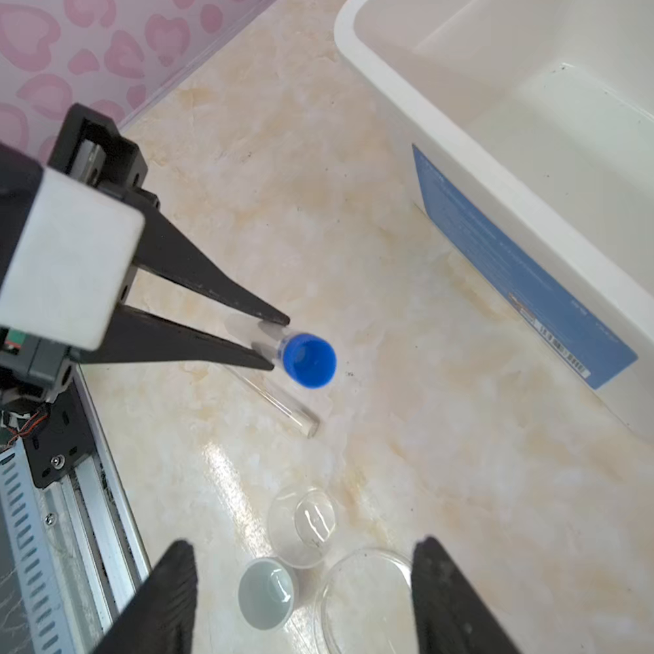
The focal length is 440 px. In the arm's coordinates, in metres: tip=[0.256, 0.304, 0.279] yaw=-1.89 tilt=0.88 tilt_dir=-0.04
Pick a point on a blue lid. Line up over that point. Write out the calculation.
Blue lid: at (309, 357)
Where the gripper would land: (407, 514)
Offset right in the image ≈ -0.017 m
Offset up in the image ≈ 0.063 m
Image right, in the arm's axes = (cos(yaw), sin(yaw)) = (cos(-1.89), sin(-1.89)) = (-0.314, -0.949)
Image up, in the arm's axes = (-sin(yaw), cos(yaw)) = (0.949, -0.314)
Move = offset right * image right + offset up * image up = -0.017 * (-0.314, -0.949) + 0.063 * (0.949, -0.314) = (0.065, -0.004) m
New position = tip + move = (0.256, 0.304) + (0.065, -0.004) = (0.321, 0.300) m
Length of the move = sqrt(0.065^2 + (-0.004)^2) = 0.065 m
Lined up already (within 0.02 m)? 0.065 >= 0.02, so no
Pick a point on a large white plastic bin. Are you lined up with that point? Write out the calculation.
Large white plastic bin: at (653, 104)
Where the gripper would land: (407, 514)
Offset right in the image ≈ 0.223 m
Offset up in the image ≈ 0.290 m
Image right, in the arm's axes = (cos(yaw), sin(yaw)) = (cos(-1.89), sin(-1.89)) = (-0.314, -0.949)
Image up, in the arm's axes = (-sin(yaw), cos(yaw)) = (0.949, -0.314)
Move = offset right * image right + offset up * image up = 0.223 * (-0.314, -0.949) + 0.290 * (0.949, -0.314) = (0.205, -0.303) m
New position = tip + move = (0.256, 0.304) + (0.205, -0.303) = (0.461, 0.001) m
Length of the move = sqrt(0.205^2 + (-0.303)^2) = 0.366 m
Lined up (within 0.02 m)? 0.366 >= 0.02, so no
